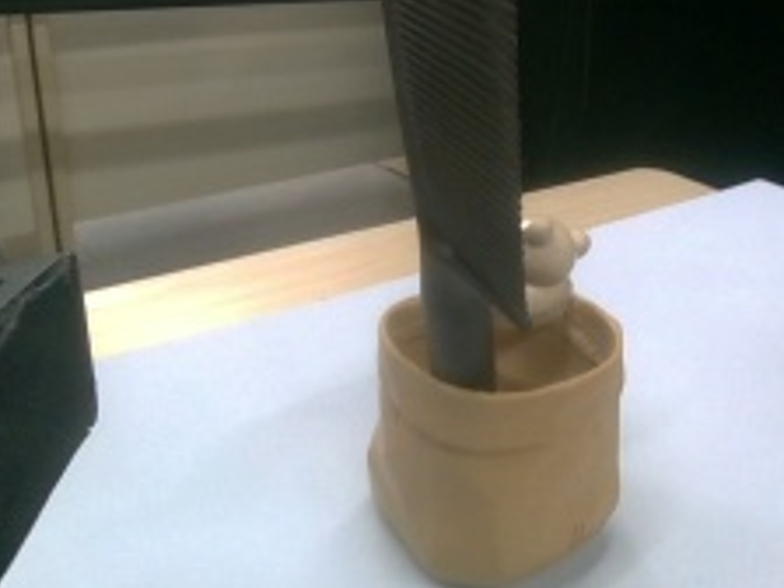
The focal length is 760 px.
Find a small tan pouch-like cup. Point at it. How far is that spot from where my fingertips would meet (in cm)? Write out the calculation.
Where the fingertips would meet: at (448, 275), depth ≈ 11.2 cm
Small tan pouch-like cup: at (495, 463), depth ≈ 21.1 cm
Forward = object depth - fingertip depth = 21.1 - 11.2 = 9.9 cm
Right of the fingertips ≈ 2.3 cm
Down from the fingertips ≈ 5.8 cm
Straight-line distance = sqrt(forward^2 + right^2 + down^2) = sqrt(9.9^2 + 2.3^2 + 5.8^2) = 11.7 cm
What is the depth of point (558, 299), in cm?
25.0
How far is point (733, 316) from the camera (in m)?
0.402
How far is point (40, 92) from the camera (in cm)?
131.0
